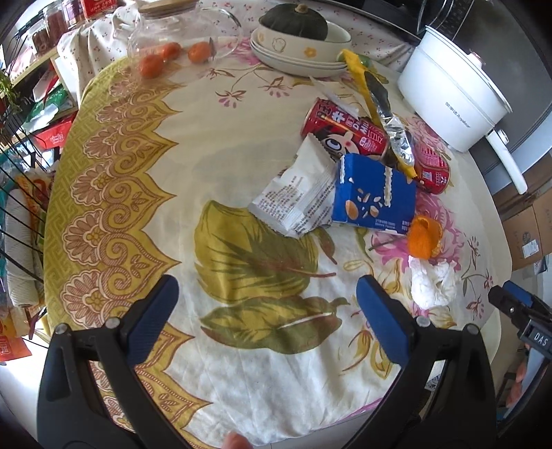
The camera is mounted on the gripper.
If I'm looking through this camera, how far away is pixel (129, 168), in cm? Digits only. 17.8
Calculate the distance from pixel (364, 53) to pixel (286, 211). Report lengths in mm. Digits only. 480
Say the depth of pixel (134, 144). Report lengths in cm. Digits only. 18.8
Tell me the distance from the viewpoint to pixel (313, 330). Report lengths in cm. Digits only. 14.9
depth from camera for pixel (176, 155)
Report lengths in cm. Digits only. 19.0
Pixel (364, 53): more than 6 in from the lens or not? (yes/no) yes
